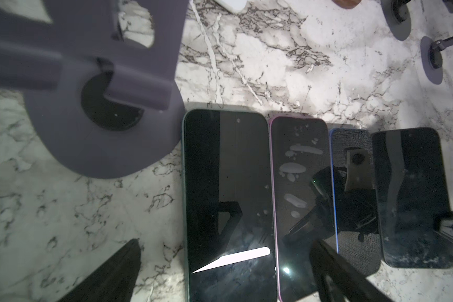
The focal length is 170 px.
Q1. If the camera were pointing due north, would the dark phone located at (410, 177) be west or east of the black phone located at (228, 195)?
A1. east

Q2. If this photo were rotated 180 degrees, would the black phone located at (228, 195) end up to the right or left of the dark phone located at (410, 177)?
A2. right

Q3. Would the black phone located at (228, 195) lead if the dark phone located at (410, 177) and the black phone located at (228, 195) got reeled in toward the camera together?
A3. yes

